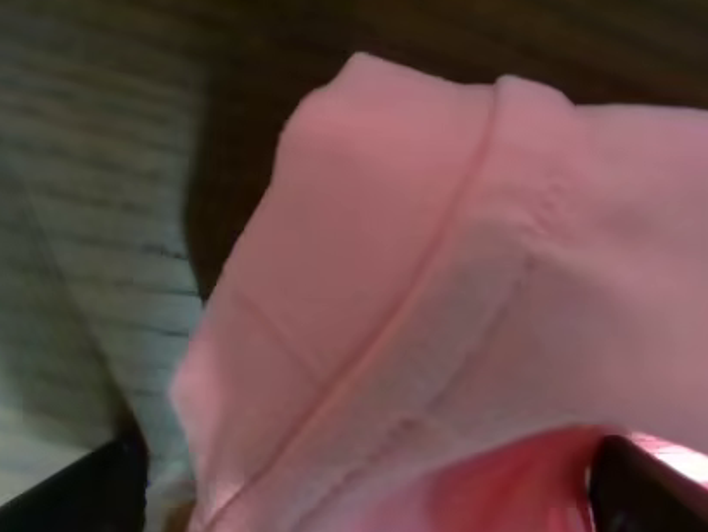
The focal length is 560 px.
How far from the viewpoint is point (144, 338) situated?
0.082 meters

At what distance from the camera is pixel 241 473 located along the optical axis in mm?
69

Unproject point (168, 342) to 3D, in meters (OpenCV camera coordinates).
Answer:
(-0.027, 0.011, 0.083)

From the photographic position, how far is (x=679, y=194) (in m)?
0.067

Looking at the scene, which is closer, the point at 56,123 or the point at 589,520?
the point at 56,123

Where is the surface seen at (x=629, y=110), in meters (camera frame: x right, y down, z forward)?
(0.033, -0.019, 0.066)

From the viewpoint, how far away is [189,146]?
0.219 ft

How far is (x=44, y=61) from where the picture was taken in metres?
0.060

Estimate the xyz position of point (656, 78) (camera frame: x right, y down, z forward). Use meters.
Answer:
(0.036, -0.022, 0.067)

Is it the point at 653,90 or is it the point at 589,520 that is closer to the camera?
the point at 653,90

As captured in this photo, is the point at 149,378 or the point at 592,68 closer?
the point at 592,68

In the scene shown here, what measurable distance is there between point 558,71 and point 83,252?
0.063 m

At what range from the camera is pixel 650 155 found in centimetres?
6.6

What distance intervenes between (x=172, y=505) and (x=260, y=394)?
53 millimetres

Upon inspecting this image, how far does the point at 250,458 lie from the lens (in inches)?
2.68

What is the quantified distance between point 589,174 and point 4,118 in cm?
6.7

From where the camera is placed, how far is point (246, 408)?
0.221 ft

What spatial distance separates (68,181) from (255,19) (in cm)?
3.0

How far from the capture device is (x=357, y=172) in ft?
0.201

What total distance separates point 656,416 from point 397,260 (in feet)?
0.140
